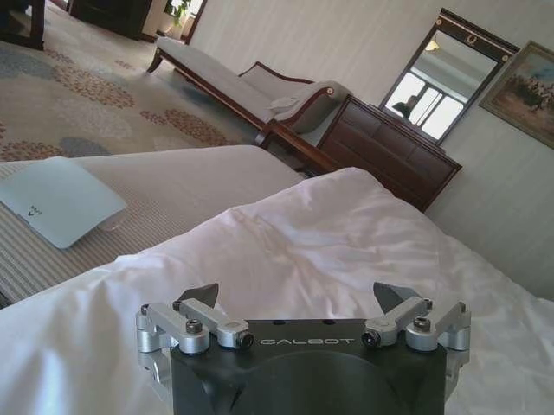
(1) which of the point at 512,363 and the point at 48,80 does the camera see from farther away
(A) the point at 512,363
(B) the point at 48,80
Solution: B
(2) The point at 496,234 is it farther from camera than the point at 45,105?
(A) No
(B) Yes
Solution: B
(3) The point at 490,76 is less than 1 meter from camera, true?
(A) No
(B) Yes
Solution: A
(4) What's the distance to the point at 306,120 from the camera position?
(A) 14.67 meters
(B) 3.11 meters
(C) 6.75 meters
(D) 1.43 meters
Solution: B
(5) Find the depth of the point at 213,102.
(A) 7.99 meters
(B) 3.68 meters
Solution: B
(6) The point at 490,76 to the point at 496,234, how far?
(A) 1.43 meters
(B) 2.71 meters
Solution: A
